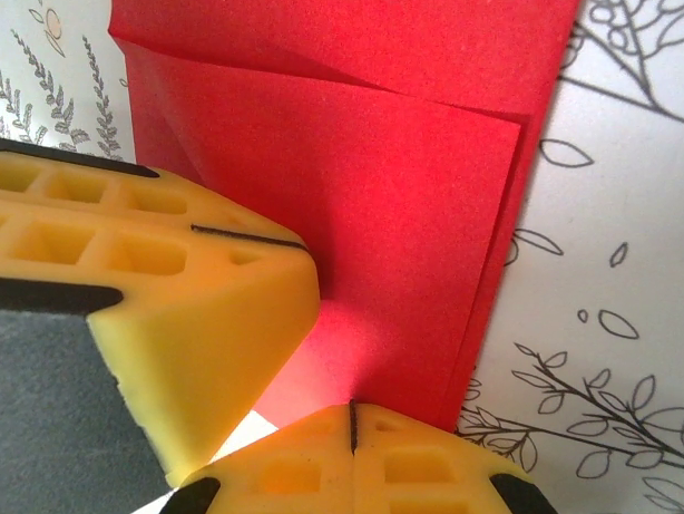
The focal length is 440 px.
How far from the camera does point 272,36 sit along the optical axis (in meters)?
0.074

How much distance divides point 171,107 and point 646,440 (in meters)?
0.104

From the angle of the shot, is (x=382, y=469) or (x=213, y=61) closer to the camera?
(x=382, y=469)

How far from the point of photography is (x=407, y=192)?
6.7 centimetres

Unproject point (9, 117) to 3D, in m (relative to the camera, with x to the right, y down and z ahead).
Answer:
(-0.120, -0.050, 0.157)

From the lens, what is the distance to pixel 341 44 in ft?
0.218

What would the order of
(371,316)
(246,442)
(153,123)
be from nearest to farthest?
(371,316), (153,123), (246,442)

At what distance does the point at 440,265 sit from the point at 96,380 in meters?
0.050

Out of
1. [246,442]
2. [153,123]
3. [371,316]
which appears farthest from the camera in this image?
[246,442]

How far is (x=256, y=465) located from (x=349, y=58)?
0.064 m

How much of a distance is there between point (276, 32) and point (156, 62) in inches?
1.33

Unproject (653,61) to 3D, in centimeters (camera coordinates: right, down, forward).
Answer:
(3.4, -2.1, 4.6)

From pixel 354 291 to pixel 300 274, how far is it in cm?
1.1

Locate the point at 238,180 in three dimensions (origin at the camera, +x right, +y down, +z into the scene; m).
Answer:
(-0.021, -0.015, 0.088)

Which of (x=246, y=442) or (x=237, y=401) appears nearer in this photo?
(x=237, y=401)

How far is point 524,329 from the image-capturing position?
0.065 metres

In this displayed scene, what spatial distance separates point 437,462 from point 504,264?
34mm

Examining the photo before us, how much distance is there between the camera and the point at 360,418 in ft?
0.267

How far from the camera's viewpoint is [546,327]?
2.45 inches

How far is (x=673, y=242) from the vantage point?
5.0 cm

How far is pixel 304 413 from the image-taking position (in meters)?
0.102

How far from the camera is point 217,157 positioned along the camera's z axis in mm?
89

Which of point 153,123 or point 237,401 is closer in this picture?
point 237,401
